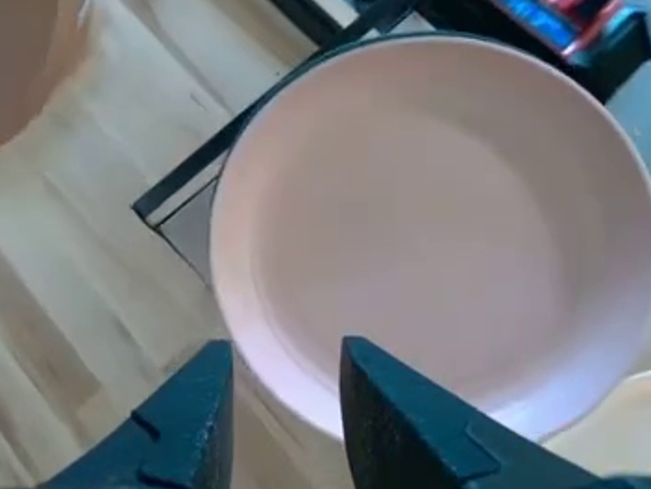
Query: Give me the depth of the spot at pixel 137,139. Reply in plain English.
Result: The z-distance from the camera to the spot at pixel 137,139 is 50.1 centimeters.
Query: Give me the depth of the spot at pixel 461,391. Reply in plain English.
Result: The z-distance from the camera to the spot at pixel 461,391 is 28.5 centimeters.
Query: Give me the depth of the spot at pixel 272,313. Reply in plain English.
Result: The z-distance from the camera to the spot at pixel 272,313 is 28.8 centimeters.
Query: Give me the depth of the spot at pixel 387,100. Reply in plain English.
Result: The z-distance from the camera to the spot at pixel 387,100 is 31.2 centimeters.
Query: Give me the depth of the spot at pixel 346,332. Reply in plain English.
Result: The z-distance from the camera to the spot at pixel 346,332 is 29.1 centimeters.
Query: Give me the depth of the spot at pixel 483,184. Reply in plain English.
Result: The z-distance from the camera to the spot at pixel 483,184 is 30.6 centimeters.
